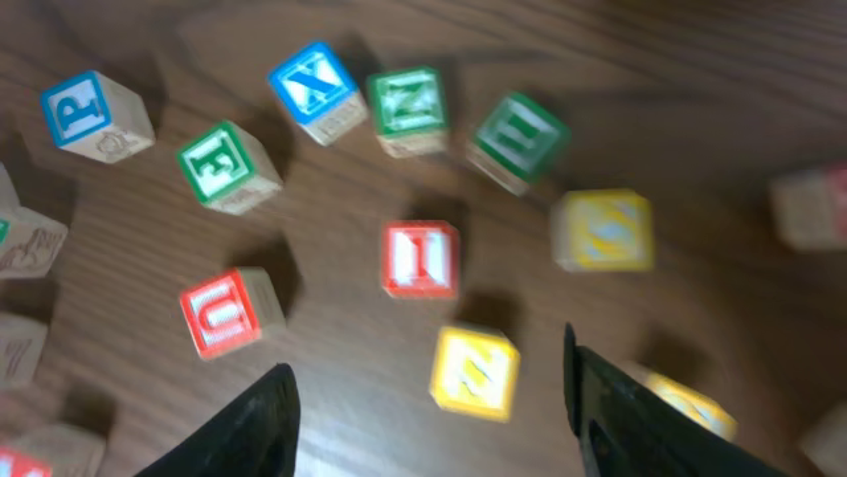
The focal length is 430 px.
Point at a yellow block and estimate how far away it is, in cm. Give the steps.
Position in the image: (478, 358)
Endpoints: (467, 414), (482, 333)
Apparent size = √((482 - 467)² + (414 - 333)²) = 82 px
Actual size ≈ 3.4 cm
Depth = focal length · actual size / apparent size = 430 · 3.4 / 82 = 17.8 cm
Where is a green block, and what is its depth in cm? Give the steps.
Position in the image: (522, 137)
Endpoints: (491, 113), (552, 160)
Apparent size = √((552 - 491)² + (160 - 113)²) = 77 px
Actual size ≈ 3.3 cm
Depth = focal length · actual size / apparent size = 430 · 3.3 / 77 = 18.4 cm
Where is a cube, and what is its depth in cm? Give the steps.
Position in the image: (230, 305)
Endpoints: (219, 277), (245, 345)
Apparent size = √((245 - 219)² + (345 - 277)²) = 73 px
Actual size ≈ 3.2 cm
Depth = focal length · actual size / apparent size = 430 · 3.2 / 73 = 18.8 cm
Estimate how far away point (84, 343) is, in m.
0.222
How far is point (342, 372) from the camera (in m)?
0.212
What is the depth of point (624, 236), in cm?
17.8
